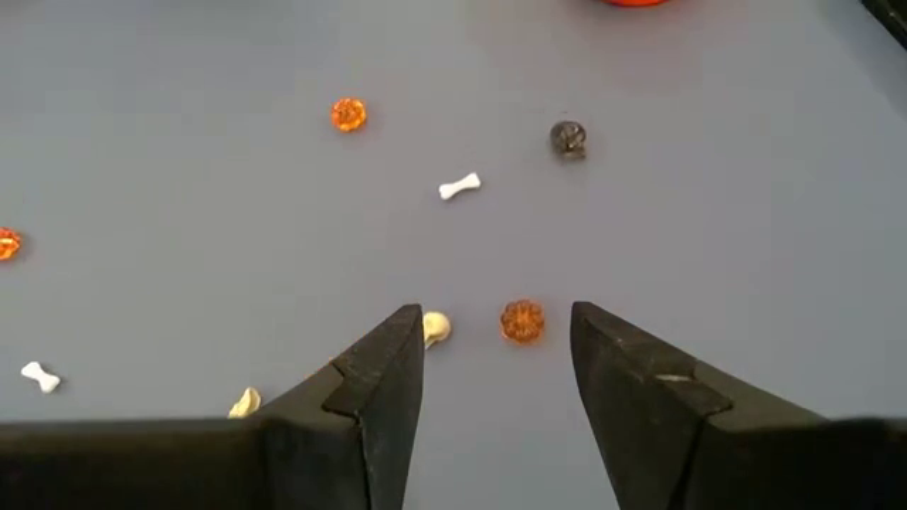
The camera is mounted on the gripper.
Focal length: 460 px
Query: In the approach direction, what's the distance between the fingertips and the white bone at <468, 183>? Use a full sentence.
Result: The gripper's remaining advance to be level with the white bone at <468, 183> is 0.18 meters.
